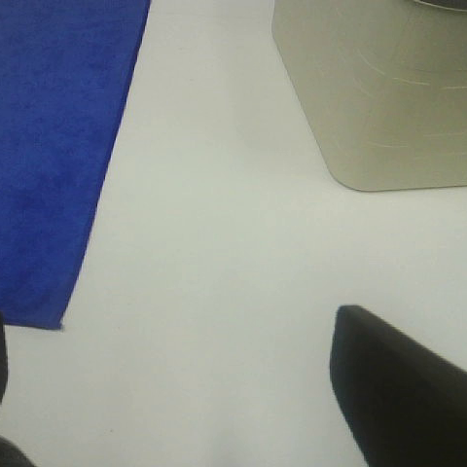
Along the approach direction, how far must the gripper still advance to reach the beige bin at pixel 380,98?
[A] 1400 mm [B] 479 mm [C] 819 mm [D] 280 mm
Answer: [D]
The beige bin at pixel 380,98 - up or down from the gripper axis in the wrist image?
[A] down [B] up
Answer: [B]
Tell me the sideways distance I'd have to cover to line up with the beige bin at pixel 380,98.
[A] 171 mm to the left [B] 171 mm to the right
Answer: [B]
